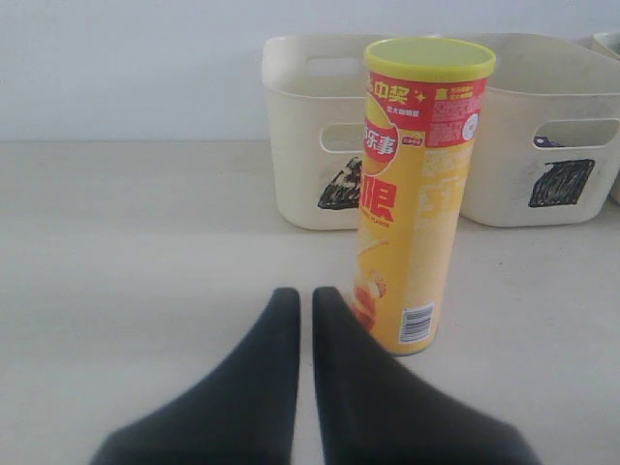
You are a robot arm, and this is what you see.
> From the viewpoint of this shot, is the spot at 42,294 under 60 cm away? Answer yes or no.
Yes.
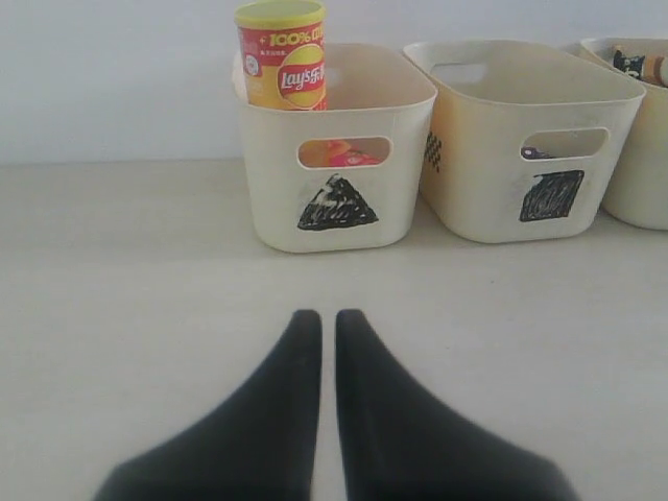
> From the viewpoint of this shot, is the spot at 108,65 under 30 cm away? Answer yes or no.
No.
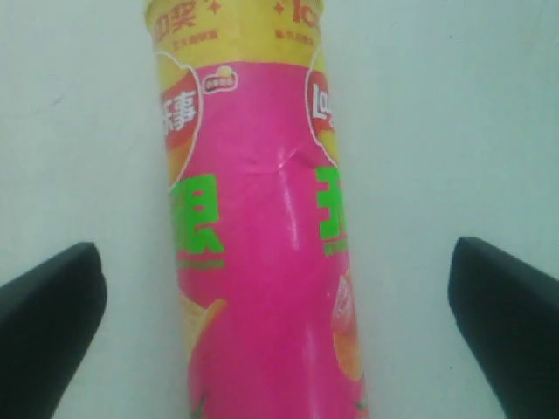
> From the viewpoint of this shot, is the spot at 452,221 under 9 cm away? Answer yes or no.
No.
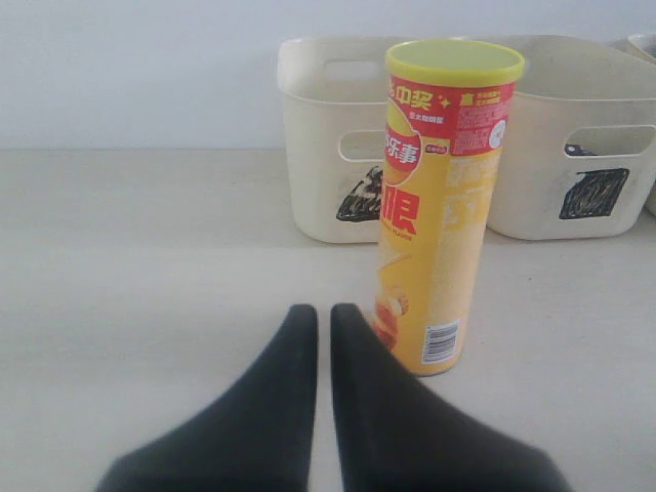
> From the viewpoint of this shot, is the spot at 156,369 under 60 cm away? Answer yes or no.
Yes.
